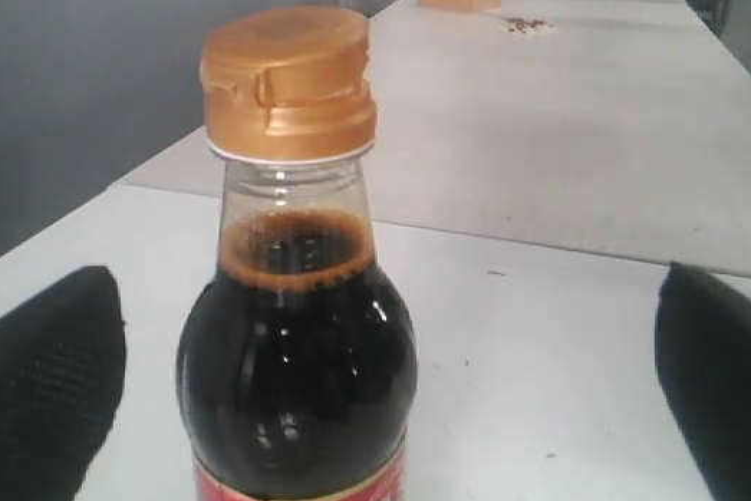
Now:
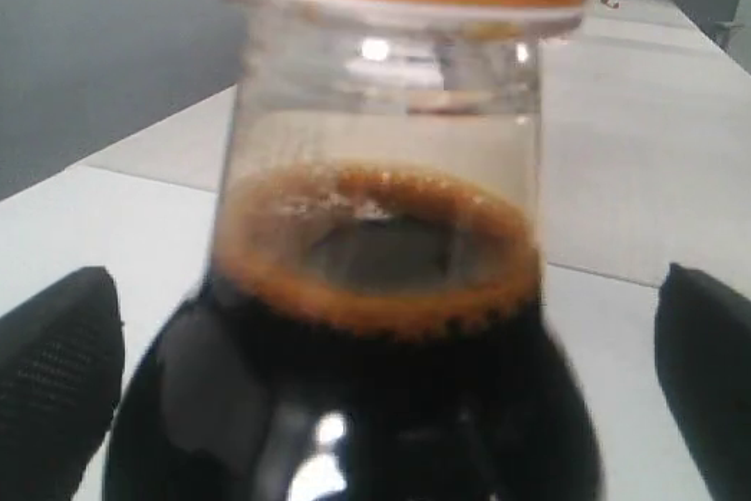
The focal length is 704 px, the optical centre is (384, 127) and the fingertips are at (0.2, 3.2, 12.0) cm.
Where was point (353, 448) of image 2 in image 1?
[288, 340]
